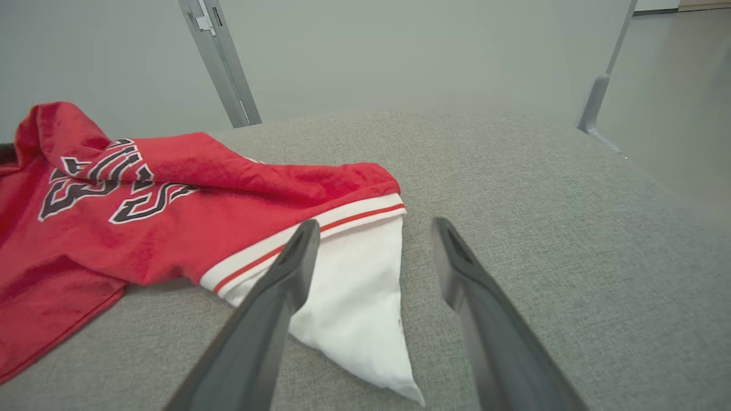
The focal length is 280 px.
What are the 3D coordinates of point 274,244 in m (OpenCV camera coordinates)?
(-0.055, 0.025, 0.174)

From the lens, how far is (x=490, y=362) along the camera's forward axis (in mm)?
61

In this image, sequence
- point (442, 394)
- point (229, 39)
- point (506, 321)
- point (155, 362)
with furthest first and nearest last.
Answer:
1. point (229, 39)
2. point (155, 362)
3. point (442, 394)
4. point (506, 321)

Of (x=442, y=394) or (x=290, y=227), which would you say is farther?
(x=290, y=227)

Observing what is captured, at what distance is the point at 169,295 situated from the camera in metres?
0.18

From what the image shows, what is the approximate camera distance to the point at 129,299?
0.611 feet

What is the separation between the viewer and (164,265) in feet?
0.57

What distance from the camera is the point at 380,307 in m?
0.15

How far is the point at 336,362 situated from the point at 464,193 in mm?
164

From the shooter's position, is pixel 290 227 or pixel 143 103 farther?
pixel 143 103

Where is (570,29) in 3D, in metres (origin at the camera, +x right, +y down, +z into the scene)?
(0.525, -0.443, 0.686)

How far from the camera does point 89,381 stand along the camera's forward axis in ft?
0.50

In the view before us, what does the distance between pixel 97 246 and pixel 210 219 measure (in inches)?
3.36

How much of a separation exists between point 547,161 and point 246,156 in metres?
0.32

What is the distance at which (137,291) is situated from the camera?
7.48 inches

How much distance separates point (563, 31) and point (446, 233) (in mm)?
883

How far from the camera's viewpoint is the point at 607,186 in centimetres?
23.4

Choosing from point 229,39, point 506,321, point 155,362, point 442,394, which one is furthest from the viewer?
point 229,39

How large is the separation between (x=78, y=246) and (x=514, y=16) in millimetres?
871

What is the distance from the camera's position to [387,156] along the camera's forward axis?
0.29 meters

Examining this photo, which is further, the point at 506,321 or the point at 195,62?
the point at 195,62

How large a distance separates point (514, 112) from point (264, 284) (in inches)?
15.22

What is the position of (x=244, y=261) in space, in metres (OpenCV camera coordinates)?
(-0.071, 0.034, 0.167)
